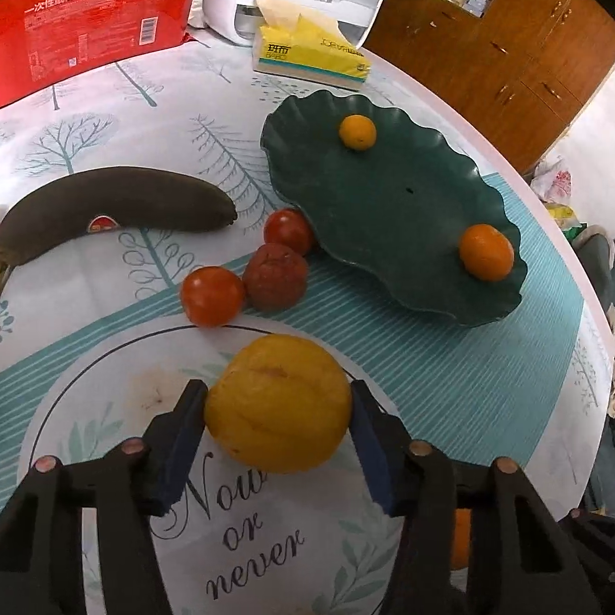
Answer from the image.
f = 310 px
Which sits closer to the camera, the dark green plate @ (x=389, y=210) or the banana @ (x=74, y=205), in this frame? The banana.
Quick one: depth of the yellow citrus @ (x=278, y=410)? Use inches. Roughly is fine. Say it as you would aloud. Four inches.
What's the z-distance of the small brown round fruit @ (x=275, y=276) from the camera? Use inches. Roughly is fine. Say it as you would aloud. Five inches.
How much distance lies between the dark green plate @ (x=389, y=210) and the banana @ (x=74, y=205), point to point? Use inches. Roughly is fine. Say it as you would aloud. Eight inches.
